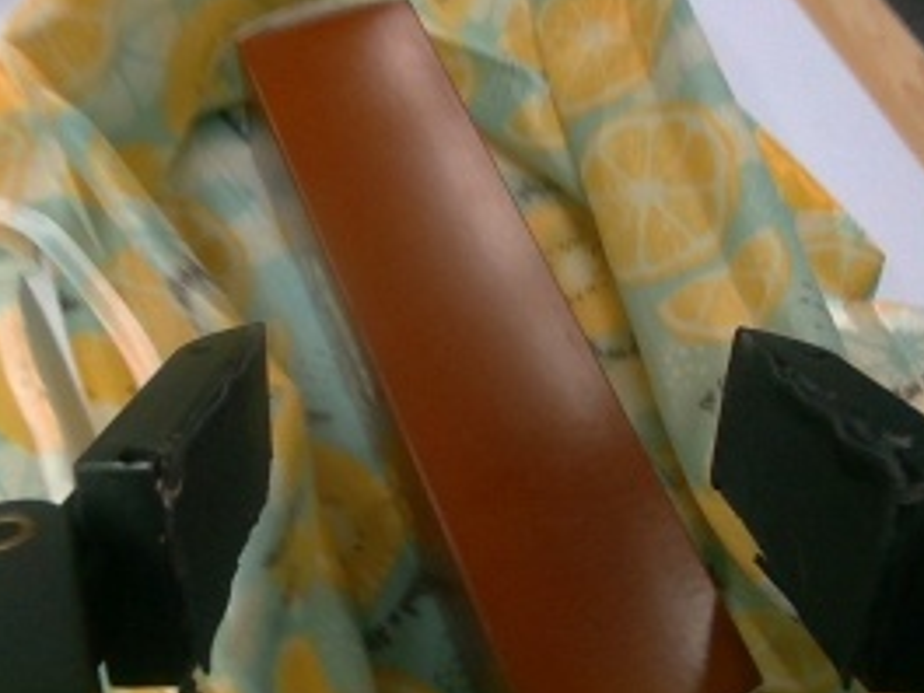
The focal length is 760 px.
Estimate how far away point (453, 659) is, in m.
0.193
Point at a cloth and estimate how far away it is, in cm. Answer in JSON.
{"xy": [78, 243], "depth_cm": 18.8}
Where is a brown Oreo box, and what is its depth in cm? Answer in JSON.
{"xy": [596, 635], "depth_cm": 14.9}
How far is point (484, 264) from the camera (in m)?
0.175
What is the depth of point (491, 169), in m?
0.185
